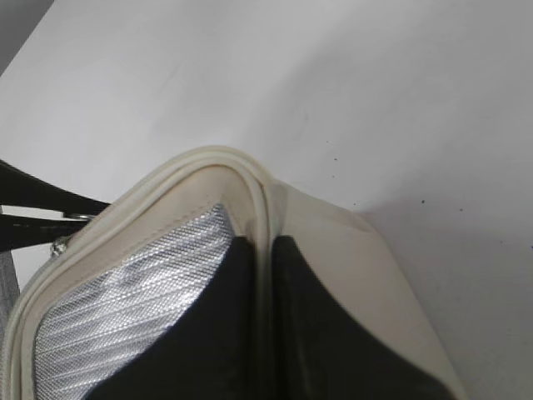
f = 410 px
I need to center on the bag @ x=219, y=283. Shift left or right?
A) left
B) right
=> A) left
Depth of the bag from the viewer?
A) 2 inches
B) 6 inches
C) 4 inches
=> C) 4 inches
